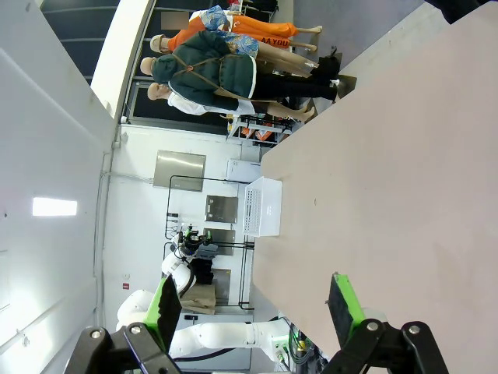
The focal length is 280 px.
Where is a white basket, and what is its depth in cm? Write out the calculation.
Position in the image: (263, 206)
Endpoints: (261, 236), (264, 177)
Apparent span = √((264 − 261)² + (236 − 177)²) = 59 px
Actual span ≈ 20.6 cm
Distance = focal length × actual span / apparent span = 280 × 20.6 / 59 = 97.8 cm
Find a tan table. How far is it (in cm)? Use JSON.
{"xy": [389, 156], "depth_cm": 44.8}
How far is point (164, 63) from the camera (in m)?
1.801
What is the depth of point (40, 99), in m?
1.847
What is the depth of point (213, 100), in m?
2.053
